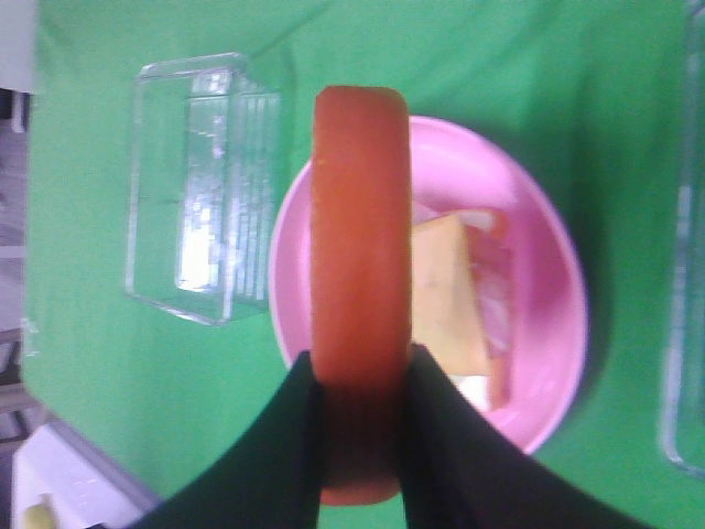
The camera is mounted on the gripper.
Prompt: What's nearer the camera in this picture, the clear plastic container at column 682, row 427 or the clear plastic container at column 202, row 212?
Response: Pretty sure it's the clear plastic container at column 682, row 427.

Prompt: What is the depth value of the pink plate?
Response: Maybe 31.9 centimetres.

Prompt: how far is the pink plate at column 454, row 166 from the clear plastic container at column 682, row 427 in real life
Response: Looks like 17.1 centimetres.

